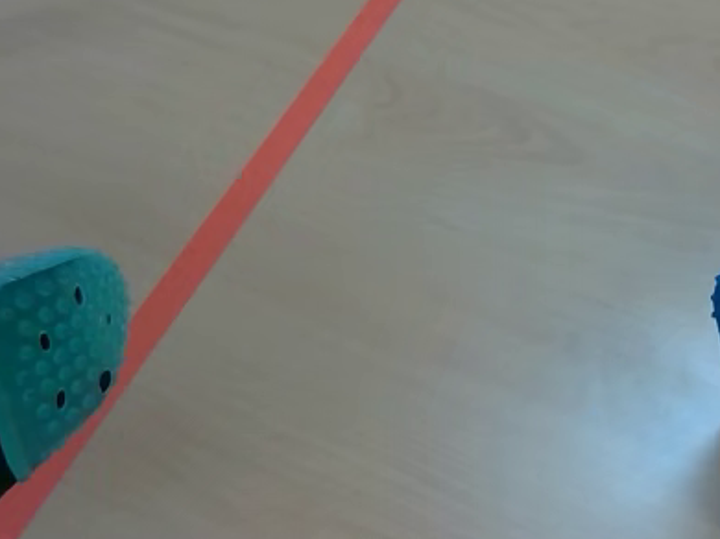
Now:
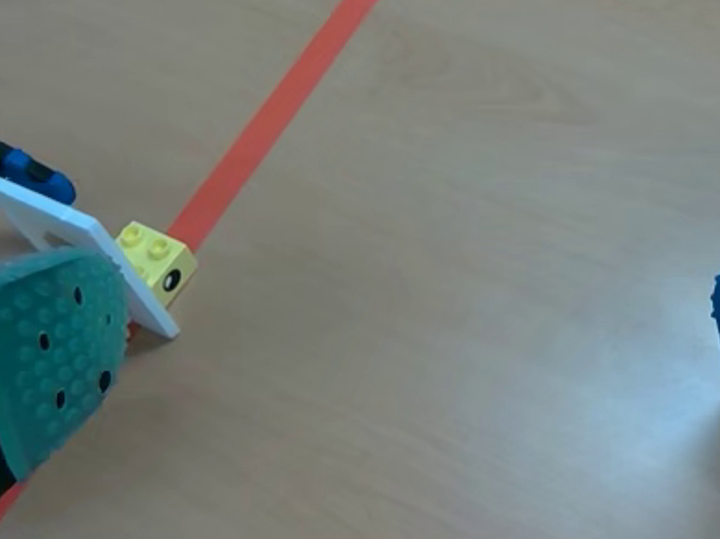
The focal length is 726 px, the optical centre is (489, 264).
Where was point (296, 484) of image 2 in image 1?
[292, 526]
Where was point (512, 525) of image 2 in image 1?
out of view
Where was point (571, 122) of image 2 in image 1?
[559, 161]
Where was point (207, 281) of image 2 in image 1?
[203, 325]
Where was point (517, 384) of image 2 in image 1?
[511, 422]
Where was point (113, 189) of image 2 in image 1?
[110, 235]
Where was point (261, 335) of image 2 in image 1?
[256, 377]
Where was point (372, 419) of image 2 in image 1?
[367, 460]
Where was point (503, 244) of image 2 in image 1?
[494, 282]
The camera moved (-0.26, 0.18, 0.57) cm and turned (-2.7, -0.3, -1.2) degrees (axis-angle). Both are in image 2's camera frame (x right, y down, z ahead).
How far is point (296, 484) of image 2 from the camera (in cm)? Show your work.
Same point in image 1: (292, 526)
Lens distortion: small
Corrected for the turn = (292, 526) rotated by (2.7, 0.3, 1.2) degrees = (294, 484)
Shift in x = 294 - 296 = -2 px, too small to triangulate
Depth by eye ≈ 30.4 cm
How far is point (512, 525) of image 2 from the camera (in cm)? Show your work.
Same point in image 1: out of view, so can't triangulate
Depth by eye ≈ 29.8 cm
